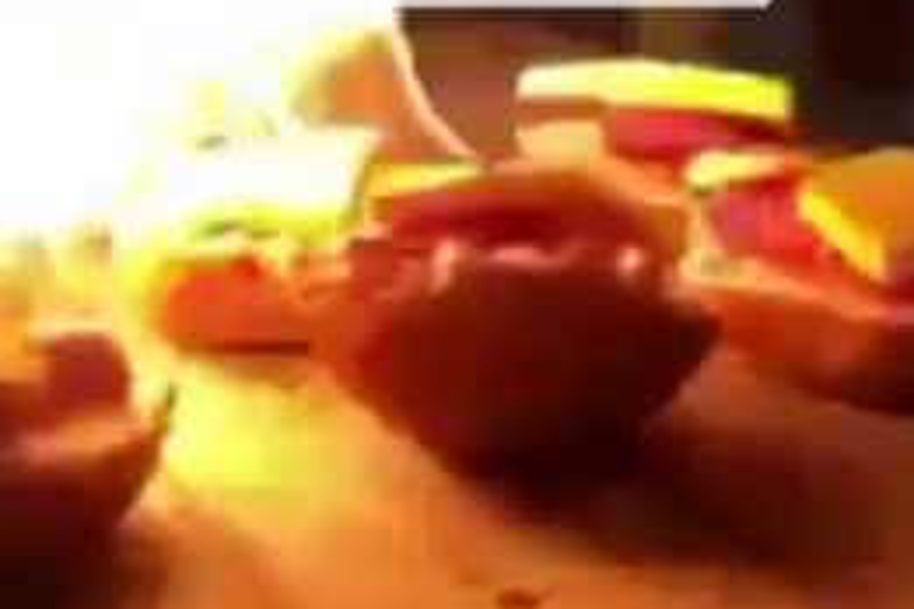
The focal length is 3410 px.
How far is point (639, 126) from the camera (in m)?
0.95
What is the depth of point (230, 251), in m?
0.84
